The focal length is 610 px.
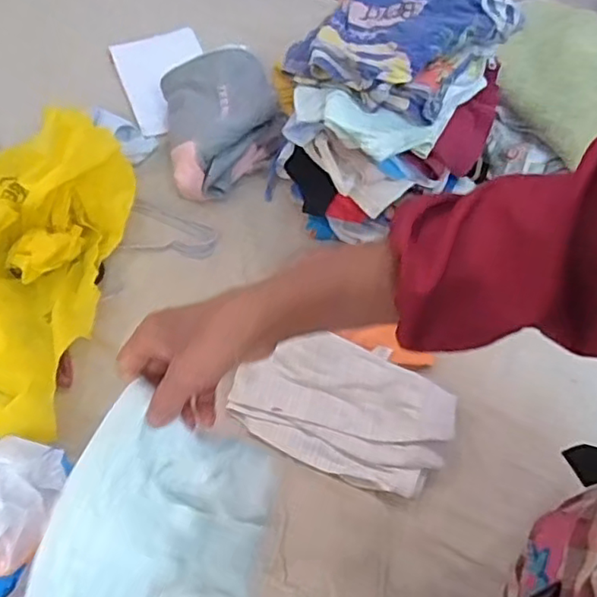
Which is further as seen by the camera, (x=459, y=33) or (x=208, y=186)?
(x=208, y=186)

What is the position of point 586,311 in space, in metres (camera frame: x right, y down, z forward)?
(0.164, 0.008, 0.364)

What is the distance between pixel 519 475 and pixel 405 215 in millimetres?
459

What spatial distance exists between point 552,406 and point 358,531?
267 millimetres

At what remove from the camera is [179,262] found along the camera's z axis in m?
0.86

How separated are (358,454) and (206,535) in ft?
0.80

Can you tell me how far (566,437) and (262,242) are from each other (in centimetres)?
45.5

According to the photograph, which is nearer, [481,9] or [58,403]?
[481,9]

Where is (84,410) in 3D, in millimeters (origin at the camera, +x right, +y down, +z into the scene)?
(-271, 142, 744)

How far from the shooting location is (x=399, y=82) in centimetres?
62.8

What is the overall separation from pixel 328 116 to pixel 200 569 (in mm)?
466

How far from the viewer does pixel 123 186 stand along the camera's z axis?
2.675ft

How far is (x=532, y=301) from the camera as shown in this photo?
1.166ft

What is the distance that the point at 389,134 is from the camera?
2.153ft

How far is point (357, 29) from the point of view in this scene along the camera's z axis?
692 mm

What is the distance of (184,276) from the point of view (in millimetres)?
862

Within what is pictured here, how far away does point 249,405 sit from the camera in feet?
2.38

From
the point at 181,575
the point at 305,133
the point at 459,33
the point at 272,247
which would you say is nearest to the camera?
the point at 181,575

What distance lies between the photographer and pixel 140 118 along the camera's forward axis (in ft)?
3.13

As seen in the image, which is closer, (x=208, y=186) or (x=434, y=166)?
(x=434, y=166)

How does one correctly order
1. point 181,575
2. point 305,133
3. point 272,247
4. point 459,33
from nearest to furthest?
point 181,575 < point 459,33 < point 305,133 < point 272,247

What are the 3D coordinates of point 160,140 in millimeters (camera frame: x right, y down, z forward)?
(-212, -242, 917)

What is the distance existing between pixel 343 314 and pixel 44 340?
485 millimetres
